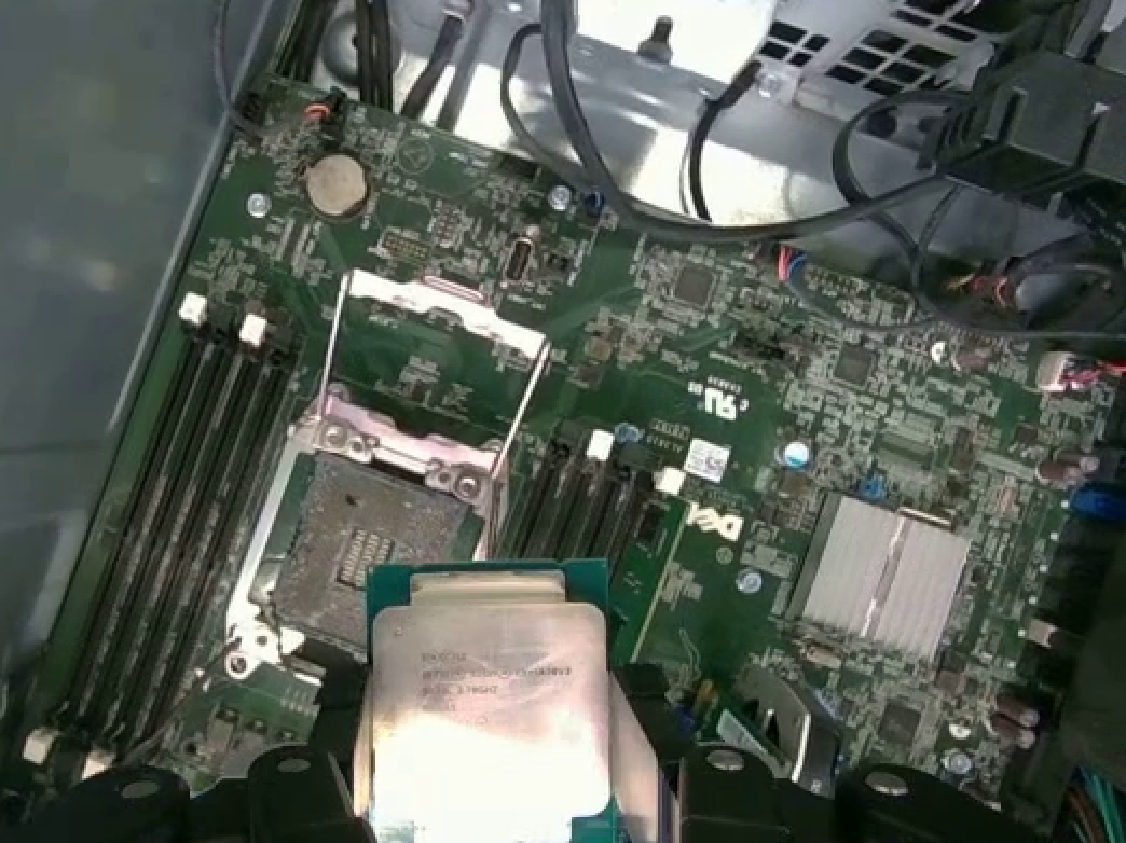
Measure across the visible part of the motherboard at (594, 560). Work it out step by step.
Actual size: about 30.5 cm
Endpoints: (137, 402), (1028, 710)
Size in pixels = sqrt((1028 - 137)^2 + (710 - 402)^2) = 943 px
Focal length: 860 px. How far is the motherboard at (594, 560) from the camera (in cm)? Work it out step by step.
Depth = focal length * actual size / size in pixels = 860 * 30.5 / 943 = 27.8 cm
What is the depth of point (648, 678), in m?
0.15
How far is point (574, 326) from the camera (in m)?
0.28
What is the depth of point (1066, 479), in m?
0.28
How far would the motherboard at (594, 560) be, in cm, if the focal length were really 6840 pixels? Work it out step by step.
Depth = focal length * actual size / size in pixels = 6840 * 30.5 / 943 = 221.2 cm
